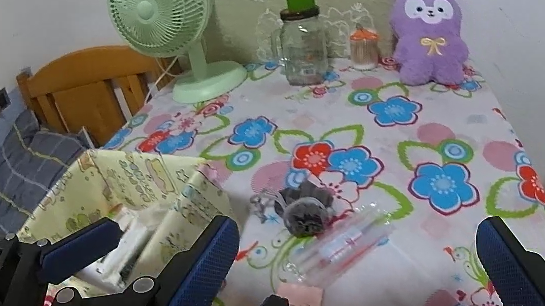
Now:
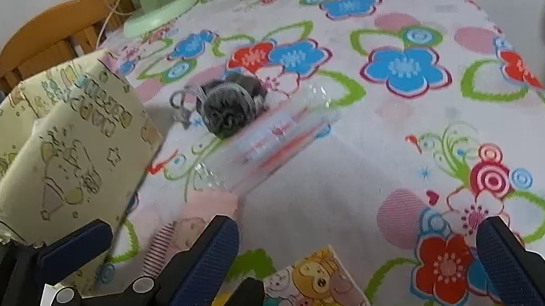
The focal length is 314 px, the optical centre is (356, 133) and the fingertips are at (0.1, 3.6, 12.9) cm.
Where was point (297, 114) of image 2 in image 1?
[364, 228]
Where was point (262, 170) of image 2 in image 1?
[339, 271]
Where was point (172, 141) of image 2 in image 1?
[251, 232]
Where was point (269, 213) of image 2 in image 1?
[346, 303]
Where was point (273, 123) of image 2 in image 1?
[347, 235]
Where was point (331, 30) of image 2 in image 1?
[380, 138]
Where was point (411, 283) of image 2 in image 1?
out of view
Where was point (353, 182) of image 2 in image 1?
[406, 283]
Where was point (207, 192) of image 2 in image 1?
[293, 284]
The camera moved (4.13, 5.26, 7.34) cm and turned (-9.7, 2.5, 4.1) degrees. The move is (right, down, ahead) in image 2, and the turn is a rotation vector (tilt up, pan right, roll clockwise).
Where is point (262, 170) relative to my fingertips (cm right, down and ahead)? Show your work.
In image 1: (339, 271)
Lens distortion: small
With the camera's turn undone = (339, 271) rotated by (9.7, -2.5, -4.1) degrees = (334, 213)
Disparity in x = 334 − 262 = 72 px
Pixels from centre = 334 − 356 = -22 px
Depth = (focal length × move right − pixels from centre × move ahead) ÷ disparity = (314 × 4.13 − (-22) × 7.34) ÷ 72 = (1296.82 − (-161.48)) ÷ 72 = 1458.3 ÷ 72 = 20.3 cm
Right of the camera ≈ -6.3 cm
Down from the camera ≈ 2.5 cm
Offset = (right, down, depth) − fingertips = (-6.3, 2.5, 20.3) − (0.1, 3.6, 12.9) = (-6.4, -1.1, 7.4) cm
Between the fingers? no
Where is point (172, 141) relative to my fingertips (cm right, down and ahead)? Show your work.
In image 1: (251, 232)
Lens distortion: too large to triangulate
Estimated depth ≈ 23.6 cm
Right of the camera ≈ -15.8 cm
Down from the camera ≈ 0.7 cm
Offset = (right, down, depth) − fingertips = (-15.8, 0.7, 23.6) − (0.1, 3.6, 12.9) = (-15.9, -2.9, 10.7) cm
Between the fingers? no
